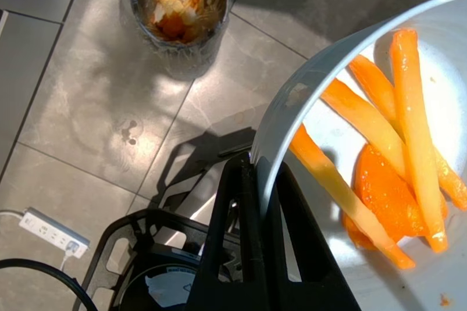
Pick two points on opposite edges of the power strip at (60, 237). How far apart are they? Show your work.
Real size ≈ 20.9 cm
Edge pixels: (23, 215), (84, 252)
Size in the image = √((84 − 23)² + (252 − 215)²) = 71 px
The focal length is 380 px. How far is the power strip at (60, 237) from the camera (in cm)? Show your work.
Distance from the camera = focal length × real size / size in the image = 380 × 20.9 / 71 = 111.9 cm
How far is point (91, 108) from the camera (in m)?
1.077
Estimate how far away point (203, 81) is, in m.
1.094
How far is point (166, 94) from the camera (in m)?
1.092
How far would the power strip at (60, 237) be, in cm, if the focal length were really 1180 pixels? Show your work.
Distance from the camera = focal length × real size / size in the image = 1180 × 20.9 / 71 = 347.4 cm
